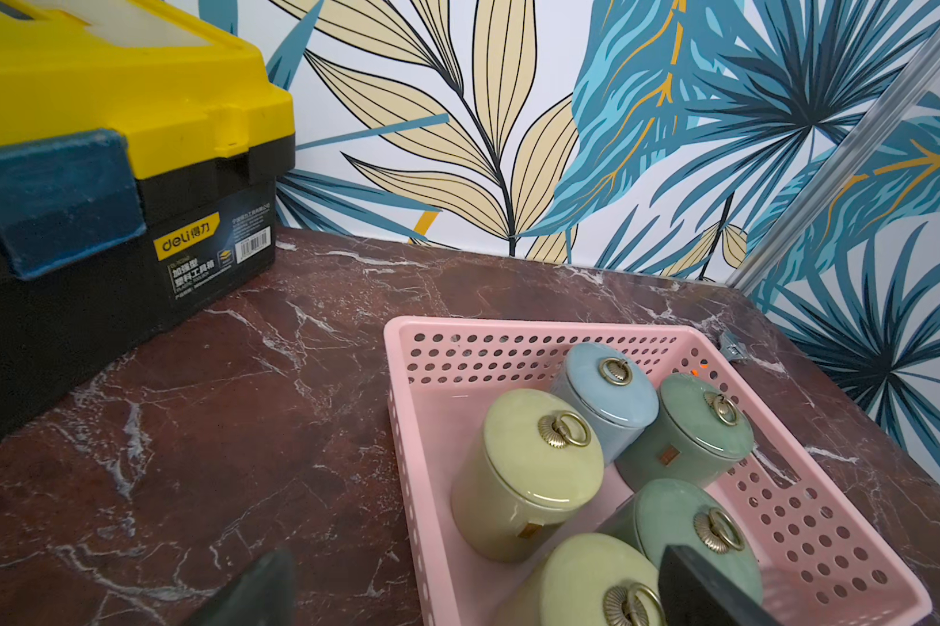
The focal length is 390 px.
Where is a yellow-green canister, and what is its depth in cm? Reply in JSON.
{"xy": [528, 478], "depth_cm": 22.0}
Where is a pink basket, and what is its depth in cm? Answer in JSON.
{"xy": [847, 595], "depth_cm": 29.6}
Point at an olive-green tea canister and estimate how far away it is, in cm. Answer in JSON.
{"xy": [670, 514], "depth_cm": 23.1}
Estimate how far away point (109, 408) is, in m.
0.26
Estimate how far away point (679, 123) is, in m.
0.55
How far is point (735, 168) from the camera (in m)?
0.64
